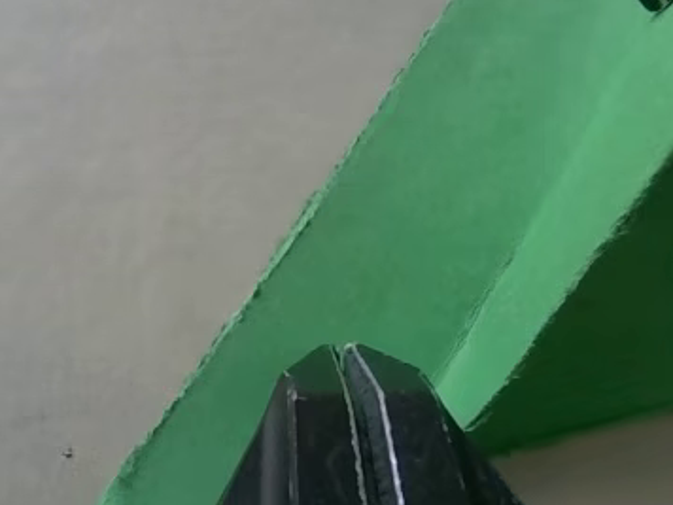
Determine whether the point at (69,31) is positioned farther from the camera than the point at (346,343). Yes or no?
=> Yes
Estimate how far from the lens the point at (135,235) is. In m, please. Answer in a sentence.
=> It's 0.109 m away.
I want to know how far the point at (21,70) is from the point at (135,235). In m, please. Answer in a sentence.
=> I get 0.038 m.
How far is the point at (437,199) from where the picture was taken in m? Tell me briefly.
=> About 0.123 m from the camera.
